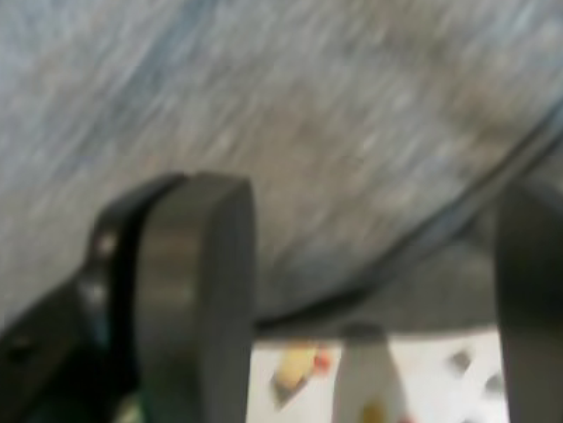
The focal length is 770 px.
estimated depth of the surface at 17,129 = 23 centimetres.
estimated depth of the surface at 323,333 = 20 centimetres.
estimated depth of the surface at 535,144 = 19 centimetres.
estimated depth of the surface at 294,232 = 20 centimetres.
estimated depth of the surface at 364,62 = 21 centimetres.
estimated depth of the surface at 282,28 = 21 centimetres.
